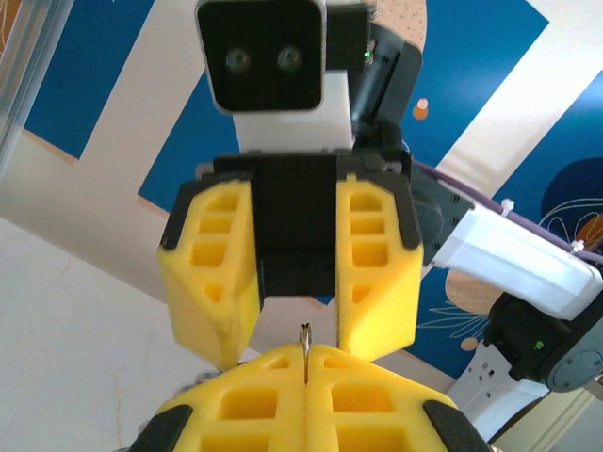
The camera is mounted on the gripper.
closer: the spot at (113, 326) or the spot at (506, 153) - the spot at (113, 326)
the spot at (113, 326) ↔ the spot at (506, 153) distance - 0.709 m
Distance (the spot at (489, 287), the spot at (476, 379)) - 0.377 m
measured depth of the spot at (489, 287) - 0.739 m
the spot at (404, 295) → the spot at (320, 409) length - 0.049 m
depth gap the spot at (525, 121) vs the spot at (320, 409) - 0.569 m
